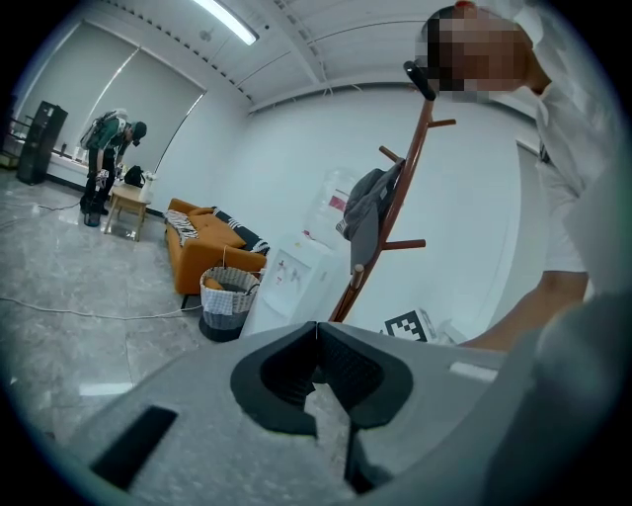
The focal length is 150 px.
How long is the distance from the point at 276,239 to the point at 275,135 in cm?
163.6

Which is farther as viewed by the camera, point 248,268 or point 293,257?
point 248,268

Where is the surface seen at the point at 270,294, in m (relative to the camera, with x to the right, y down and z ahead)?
(-0.270, 0.259, 0.837)

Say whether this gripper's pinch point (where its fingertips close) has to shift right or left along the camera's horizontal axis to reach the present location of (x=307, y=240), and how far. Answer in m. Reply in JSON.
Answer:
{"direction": "left", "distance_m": 0.054}

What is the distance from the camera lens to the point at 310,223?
835 mm

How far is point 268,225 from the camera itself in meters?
1.438

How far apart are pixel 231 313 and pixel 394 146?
165.8 centimetres

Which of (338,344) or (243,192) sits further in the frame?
(243,192)

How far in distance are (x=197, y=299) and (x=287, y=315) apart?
0.762 m

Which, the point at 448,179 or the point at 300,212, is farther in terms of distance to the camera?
the point at 300,212

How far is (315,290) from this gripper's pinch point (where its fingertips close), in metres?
0.730

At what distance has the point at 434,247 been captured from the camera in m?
0.751

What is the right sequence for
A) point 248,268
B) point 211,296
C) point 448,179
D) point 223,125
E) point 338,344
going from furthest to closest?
point 223,125, point 248,268, point 448,179, point 211,296, point 338,344

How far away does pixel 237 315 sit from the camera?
2.664 feet

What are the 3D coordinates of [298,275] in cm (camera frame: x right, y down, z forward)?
(-9.0, 13.0, 76.0)

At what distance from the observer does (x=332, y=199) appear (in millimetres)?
783

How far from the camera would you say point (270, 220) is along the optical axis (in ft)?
4.712

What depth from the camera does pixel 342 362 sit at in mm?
69

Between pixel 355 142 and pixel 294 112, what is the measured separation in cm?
141.3

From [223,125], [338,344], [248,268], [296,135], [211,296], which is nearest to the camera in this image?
[338,344]

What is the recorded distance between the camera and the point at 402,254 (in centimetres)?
83.2

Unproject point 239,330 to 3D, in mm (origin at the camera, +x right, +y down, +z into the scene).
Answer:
(-520, 548, 877)

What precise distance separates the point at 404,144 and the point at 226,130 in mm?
3209

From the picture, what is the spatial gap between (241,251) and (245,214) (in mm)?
772

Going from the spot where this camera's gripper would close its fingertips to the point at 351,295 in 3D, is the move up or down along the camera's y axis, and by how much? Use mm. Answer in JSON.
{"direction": "down", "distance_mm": 42}

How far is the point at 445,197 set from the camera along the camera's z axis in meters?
0.753

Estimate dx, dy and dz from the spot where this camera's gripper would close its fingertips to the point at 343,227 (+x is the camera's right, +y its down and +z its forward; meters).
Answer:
(0.054, -0.104, 0.225)
